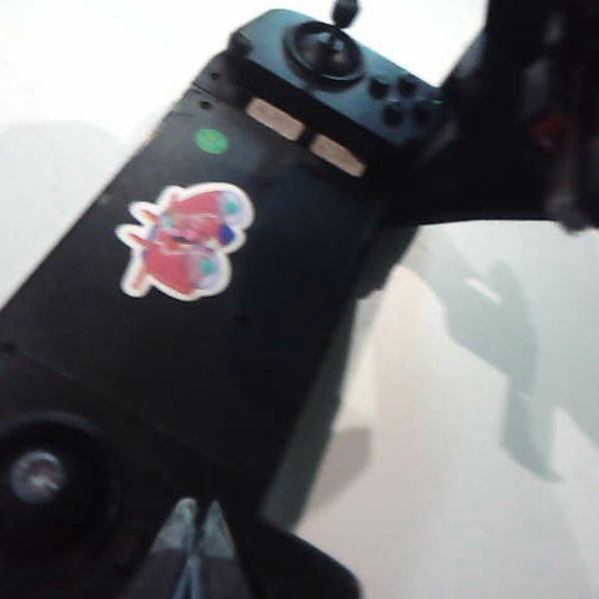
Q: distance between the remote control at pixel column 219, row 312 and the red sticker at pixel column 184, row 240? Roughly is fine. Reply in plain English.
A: 24 mm or so.
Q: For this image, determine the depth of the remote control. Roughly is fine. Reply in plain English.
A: Close to 155 mm.
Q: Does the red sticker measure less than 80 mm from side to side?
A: yes
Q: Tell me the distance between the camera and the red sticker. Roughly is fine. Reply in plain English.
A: 163 mm.
